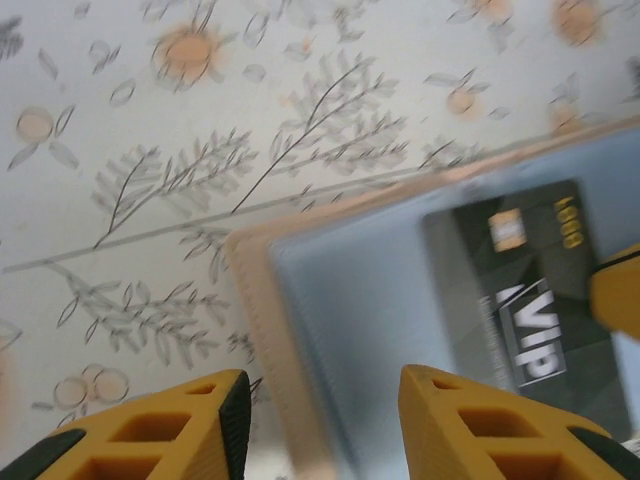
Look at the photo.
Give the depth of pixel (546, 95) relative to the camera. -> Roughly 13.9 cm.
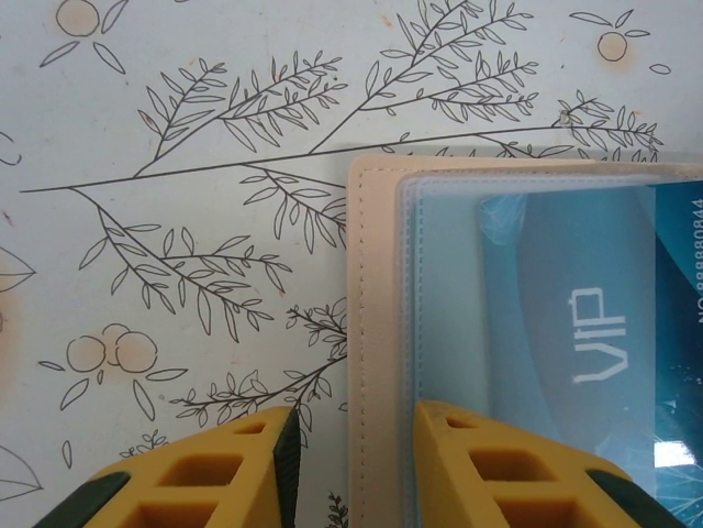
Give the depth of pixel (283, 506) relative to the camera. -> Roughly 7.8 cm.
